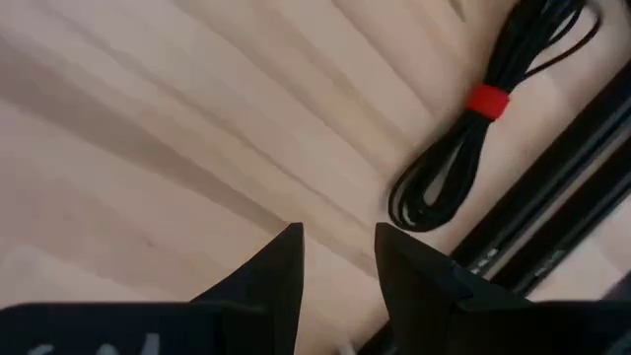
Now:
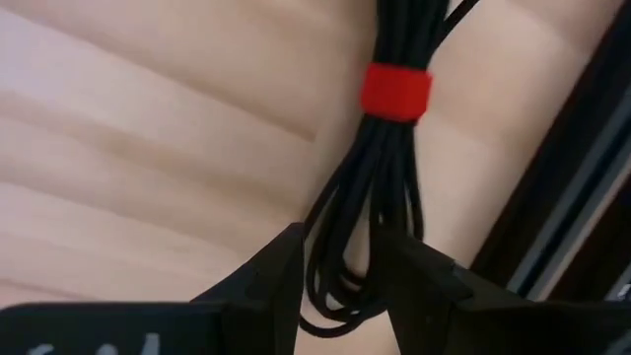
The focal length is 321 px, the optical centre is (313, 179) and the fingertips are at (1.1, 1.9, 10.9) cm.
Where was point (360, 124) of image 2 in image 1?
[460, 117]
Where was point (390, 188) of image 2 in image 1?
[470, 153]
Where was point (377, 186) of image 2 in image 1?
[463, 149]
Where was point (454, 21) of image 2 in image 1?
[533, 71]
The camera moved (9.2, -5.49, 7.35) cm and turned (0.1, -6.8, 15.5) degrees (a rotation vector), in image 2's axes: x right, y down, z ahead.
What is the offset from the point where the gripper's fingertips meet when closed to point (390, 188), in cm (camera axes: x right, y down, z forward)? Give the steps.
In image 1: (470, 153)
Lens distortion: small
With the camera's turn undone = (470, 153) rotated by (-0.1, 6.8, -15.5) degrees = (506, 103)
Parallax in x = 506 - 390 = 116 px
Pixels from centre = 506 - 313 = 193 px
Depth = (focal length · move right - pixels from centre · move ahead) / parallax = (321 · 9.2 - 193 · 7.35) / 116 = (2953.2 - 1418.55) / 116 = 1534.65 / 116 = 13.2 cm
Right of the camera = (x - centre x) · depth / focal length = (390 - 313) · 13.2 / 321 = 3.2 cm
Down from the camera = (y - centre y) · depth / focal length = (188 - 179) · 13.2 / 321 = 0.4 cm
Offset = (right, down, depth) - fingertips = (3.2, 0.4, 13.2) - (1.1, 1.9, 10.9) = (2.1, -1.5, 2.3) cm
Would closing now pinch that exact spot? no
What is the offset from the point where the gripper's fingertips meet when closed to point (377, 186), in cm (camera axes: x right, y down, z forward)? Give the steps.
In image 1: (463, 149)
Lens distortion: small
With the camera's turn undone = (463, 149) rotated by (-0.1, 6.8, -15.5) degrees = (497, 101)
Parallax in x = 497 - 377 = 120 px
Pixels from centre = 497 - 313 = 184 px
Depth = (focal length · move right - pixels from centre · move ahead) / parallax = (321 · 9.2 - 184 · 7.35) / 120 = (2953.2 - 1352.4) / 120 = 1600.8 / 120 = 13.3 cm
Right of the camera = (x - centre x) · depth / focal length = (377 - 313) · 13.3 / 321 = 2.7 cm
Down from the camera = (y - centre y) · depth / focal length = (186 - 179) · 13.3 / 321 = 0.3 cm
Offset = (right, down, depth) - fingertips = (2.7, 0.3, 13.3) - (1.1, 1.9, 10.9) = (1.6, -1.6, 2.4) cm
Would closing now pinch that exact spot? no
